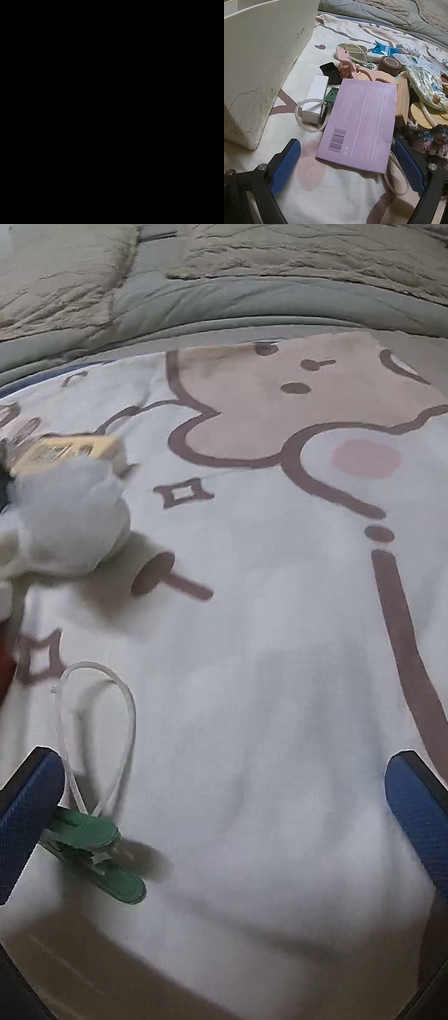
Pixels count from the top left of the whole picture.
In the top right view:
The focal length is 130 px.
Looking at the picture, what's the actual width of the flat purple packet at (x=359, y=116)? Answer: Approximately 6.3 cm.
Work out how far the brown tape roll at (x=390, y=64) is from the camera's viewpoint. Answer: Approximately 21.6 cm.
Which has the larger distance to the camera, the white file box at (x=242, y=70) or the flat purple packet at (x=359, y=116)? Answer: The flat purple packet.
